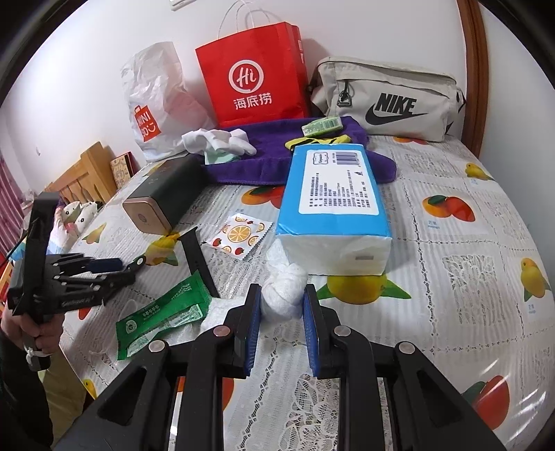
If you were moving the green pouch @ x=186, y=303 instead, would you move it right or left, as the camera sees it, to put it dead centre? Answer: right
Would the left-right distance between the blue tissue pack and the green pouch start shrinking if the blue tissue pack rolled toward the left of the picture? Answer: yes
